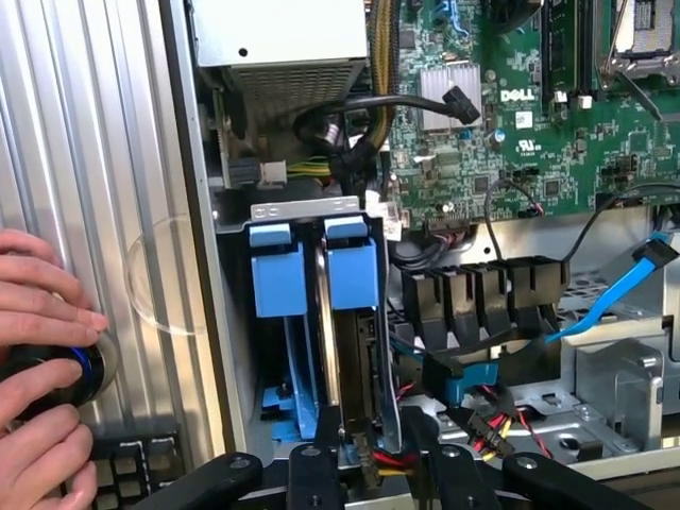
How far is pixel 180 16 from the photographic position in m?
0.14

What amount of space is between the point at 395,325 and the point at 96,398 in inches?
10.01

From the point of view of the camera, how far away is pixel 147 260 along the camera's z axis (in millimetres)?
324

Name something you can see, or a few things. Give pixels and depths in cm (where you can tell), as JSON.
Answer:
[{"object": "disk", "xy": [361, 373], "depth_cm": 19.2}, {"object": "blue cable", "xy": [616, 292]}]

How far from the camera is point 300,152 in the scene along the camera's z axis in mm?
305

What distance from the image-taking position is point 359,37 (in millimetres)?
154

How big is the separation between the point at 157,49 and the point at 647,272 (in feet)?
1.13

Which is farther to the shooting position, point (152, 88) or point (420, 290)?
point (152, 88)

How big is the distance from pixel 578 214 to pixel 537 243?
0.140ft

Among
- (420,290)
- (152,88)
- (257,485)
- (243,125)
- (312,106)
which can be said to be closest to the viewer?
(257,485)

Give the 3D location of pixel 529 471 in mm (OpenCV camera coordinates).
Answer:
(45, 50, 99)

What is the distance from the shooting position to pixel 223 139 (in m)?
0.18

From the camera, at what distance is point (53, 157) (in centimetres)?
30.5

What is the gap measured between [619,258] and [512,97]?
14.1cm

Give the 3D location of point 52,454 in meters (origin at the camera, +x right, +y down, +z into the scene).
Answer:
(-0.173, 0.117, 0.250)

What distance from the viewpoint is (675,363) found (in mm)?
272

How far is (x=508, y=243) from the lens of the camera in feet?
1.15

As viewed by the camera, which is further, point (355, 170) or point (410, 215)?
point (410, 215)
